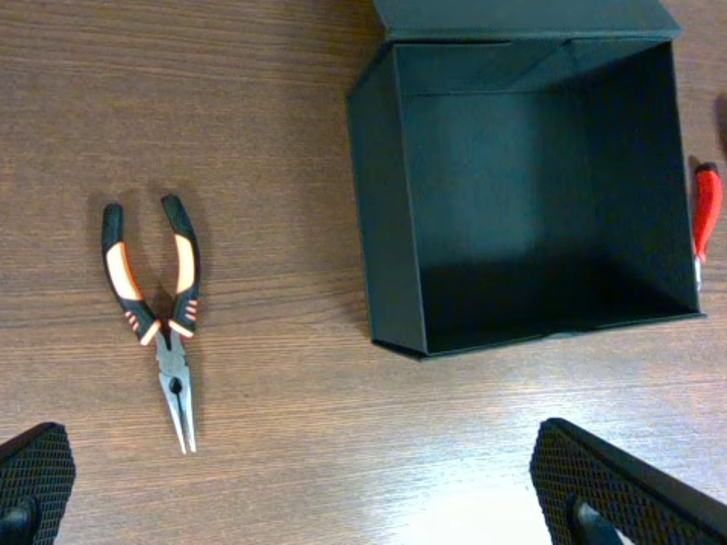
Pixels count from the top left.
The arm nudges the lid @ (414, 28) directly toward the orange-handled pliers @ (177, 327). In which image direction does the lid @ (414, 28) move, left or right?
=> Left.
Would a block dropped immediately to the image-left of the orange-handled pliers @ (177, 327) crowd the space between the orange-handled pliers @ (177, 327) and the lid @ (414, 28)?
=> No.
